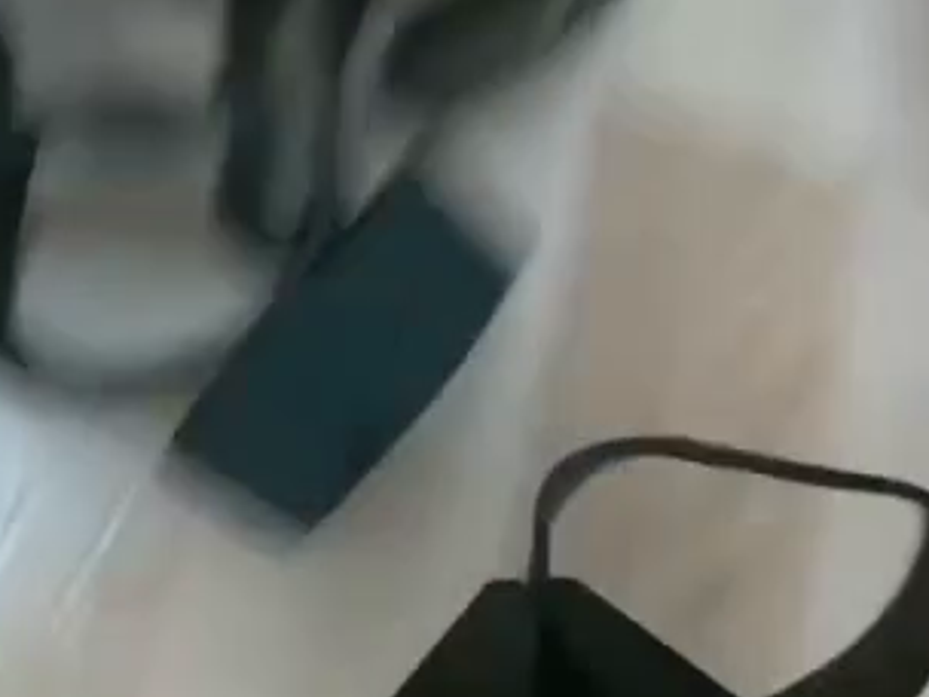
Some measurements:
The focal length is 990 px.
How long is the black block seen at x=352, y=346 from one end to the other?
Approximately 0.044 meters.
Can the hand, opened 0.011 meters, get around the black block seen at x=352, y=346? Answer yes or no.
No.
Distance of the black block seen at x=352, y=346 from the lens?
Approximately 0.124 meters.
